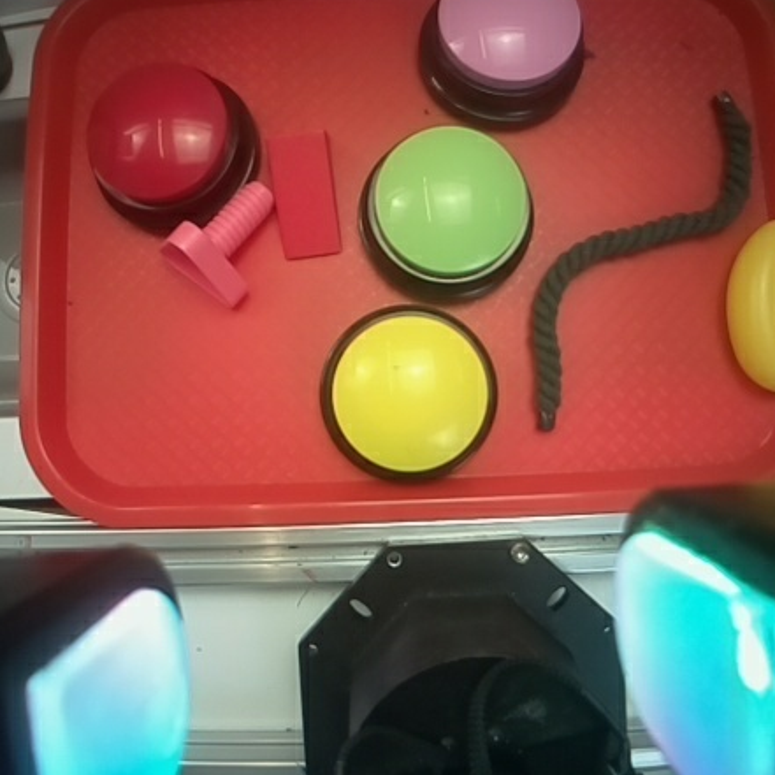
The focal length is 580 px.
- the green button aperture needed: 3.0 inches
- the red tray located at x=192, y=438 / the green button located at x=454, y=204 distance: 6.9 inches
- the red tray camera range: 11.6 inches
